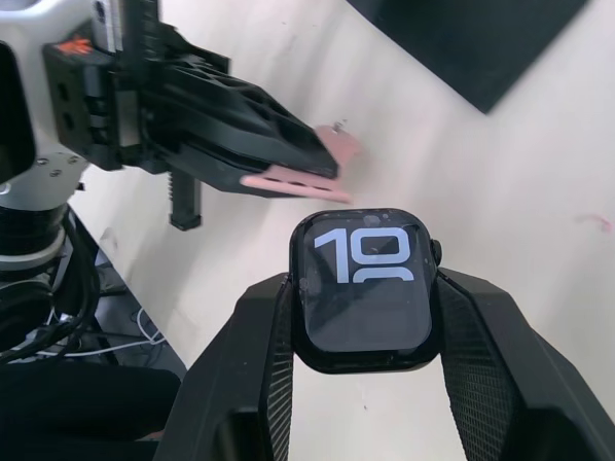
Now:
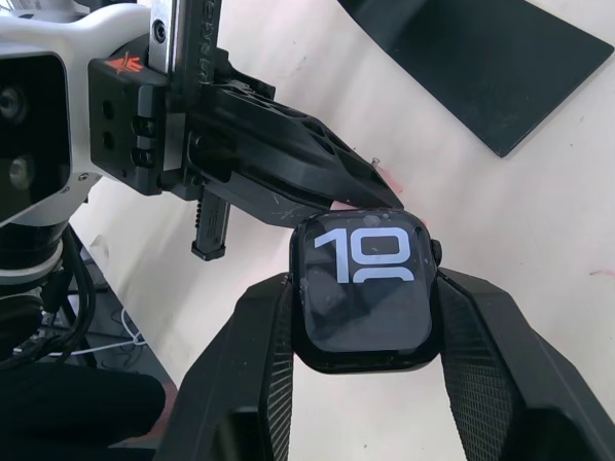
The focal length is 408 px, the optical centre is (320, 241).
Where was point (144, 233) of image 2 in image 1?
[148, 220]
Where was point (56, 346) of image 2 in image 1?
[66, 332]
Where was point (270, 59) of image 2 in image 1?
[262, 41]
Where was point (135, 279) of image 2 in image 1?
[140, 264]
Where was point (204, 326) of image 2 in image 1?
[205, 305]
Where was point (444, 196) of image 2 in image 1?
[430, 157]
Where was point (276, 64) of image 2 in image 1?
[267, 46]
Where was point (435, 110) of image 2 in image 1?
[419, 75]
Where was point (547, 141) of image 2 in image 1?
[528, 94]
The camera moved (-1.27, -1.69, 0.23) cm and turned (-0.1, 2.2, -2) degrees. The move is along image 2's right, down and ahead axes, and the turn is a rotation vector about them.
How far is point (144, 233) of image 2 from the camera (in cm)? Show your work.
Same point in image 1: (148, 220)
Lens distortion: small
With the camera's turn undone = (148, 220) rotated by (0.1, -2.2, 2) degrees = (130, 213)
Parallax in y = 213 - 233 = -20 px
Pixels from centre = 213 - 241 = -28 px
Depth = (focal length * move down - pixels from centre * move ahead) / parallax = (408 * (-1.69) - (-28) * 0.23) / (-20) = (-689.52 - (-6.44)) / (-20) = -683.08 / (-20) = 34.2 cm
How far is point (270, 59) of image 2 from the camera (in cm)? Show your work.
Same point in image 1: (262, 41)
Lens distortion: small
With the camera's turn undone = (262, 41) rotated by (0.1, -2.2, 2) degrees = (253, 37)
Parallax in y = 37 - 59 = -22 px
Pixels from centre = 37 - 241 = -204 px
Depth = (focal length * move down - pixels from centre * move ahead) / parallax = (408 * (-1.69) - (-204) * 0.23) / (-22) = (-689.52 - (-46.92)) / (-22) = -642.6 / (-22) = 29.2 cm
